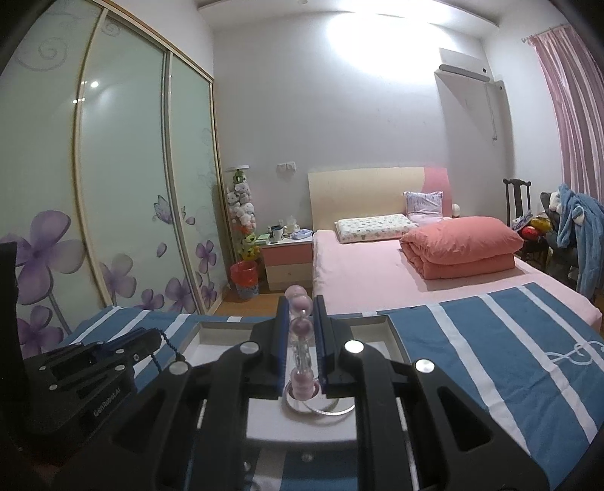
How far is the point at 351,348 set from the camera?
0.251ft

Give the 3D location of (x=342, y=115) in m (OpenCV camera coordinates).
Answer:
(0.407, -1.273, 1.972)

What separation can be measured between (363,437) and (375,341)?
311 mm

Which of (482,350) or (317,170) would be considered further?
(317,170)

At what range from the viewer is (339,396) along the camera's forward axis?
67mm

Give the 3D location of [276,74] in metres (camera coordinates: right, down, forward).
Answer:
(-0.254, -1.756, 1.885)

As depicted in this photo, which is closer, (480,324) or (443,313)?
(480,324)

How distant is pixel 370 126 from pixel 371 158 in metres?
0.331

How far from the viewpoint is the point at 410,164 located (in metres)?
2.044

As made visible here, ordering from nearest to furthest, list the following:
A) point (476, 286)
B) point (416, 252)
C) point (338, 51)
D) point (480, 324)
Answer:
point (480, 324), point (476, 286), point (416, 252), point (338, 51)

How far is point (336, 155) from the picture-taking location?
208.7 centimetres

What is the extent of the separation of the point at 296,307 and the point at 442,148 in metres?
2.601

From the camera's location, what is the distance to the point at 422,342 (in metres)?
0.301

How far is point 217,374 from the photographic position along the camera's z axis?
6.3 centimetres

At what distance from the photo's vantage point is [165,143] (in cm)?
128.4

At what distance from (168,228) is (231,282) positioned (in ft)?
3.396

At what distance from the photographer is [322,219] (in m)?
2.177

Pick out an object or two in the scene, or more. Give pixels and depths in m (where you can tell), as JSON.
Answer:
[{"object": "tray", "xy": [392, 334], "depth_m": 0.308}, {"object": "pink bracelet", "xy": [300, 329]}]
